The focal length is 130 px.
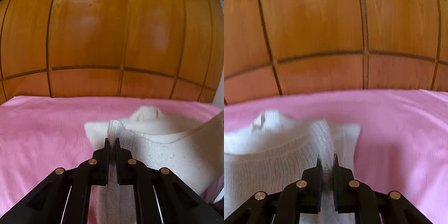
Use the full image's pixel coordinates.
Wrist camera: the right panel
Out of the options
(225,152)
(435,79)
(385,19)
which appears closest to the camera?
(225,152)

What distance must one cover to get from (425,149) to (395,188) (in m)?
0.14

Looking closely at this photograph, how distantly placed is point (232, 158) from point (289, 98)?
35.5 cm

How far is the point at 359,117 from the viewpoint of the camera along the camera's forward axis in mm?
375

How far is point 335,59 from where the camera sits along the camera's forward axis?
1.623 feet

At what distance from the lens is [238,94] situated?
550mm

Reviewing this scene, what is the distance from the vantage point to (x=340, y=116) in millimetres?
388

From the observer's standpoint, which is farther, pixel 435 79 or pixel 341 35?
pixel 435 79

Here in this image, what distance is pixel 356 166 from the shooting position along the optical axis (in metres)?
0.24

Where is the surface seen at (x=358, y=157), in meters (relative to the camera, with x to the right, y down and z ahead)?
(0.046, 0.090, 0.258)

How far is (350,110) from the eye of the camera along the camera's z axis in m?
0.41

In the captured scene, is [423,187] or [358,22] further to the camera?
[358,22]

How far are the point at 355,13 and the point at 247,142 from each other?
1.743 ft

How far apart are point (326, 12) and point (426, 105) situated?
490 mm

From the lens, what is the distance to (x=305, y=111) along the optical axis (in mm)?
421

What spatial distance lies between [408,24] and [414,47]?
105mm

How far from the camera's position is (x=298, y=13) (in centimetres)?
37.6

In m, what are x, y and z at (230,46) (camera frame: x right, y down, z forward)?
(-0.454, -0.310, 0.404)

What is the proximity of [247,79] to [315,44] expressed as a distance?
35.4 centimetres

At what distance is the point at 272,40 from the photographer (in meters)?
0.43

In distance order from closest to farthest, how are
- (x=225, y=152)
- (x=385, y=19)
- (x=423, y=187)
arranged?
(x=423, y=187)
(x=225, y=152)
(x=385, y=19)

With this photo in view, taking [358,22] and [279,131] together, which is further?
[358,22]

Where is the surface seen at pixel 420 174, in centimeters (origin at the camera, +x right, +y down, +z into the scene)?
(17.0, 11.7, 20.3)
